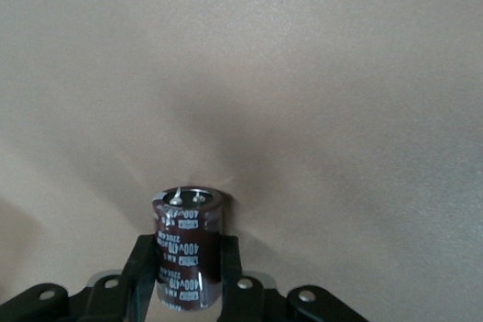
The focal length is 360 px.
<question>How much is the width of the dark brown electrolytic capacitor @ column 187, row 242?</question>
<answer>1.1 inches</answer>
<question>Report the longest visible dimension of the dark brown electrolytic capacitor @ column 187, row 242.</question>
<answer>2.0 inches</answer>
<question>camera to the dark brown electrolytic capacitor @ column 187, row 242 distance pls</question>
<answer>5.6 inches</answer>
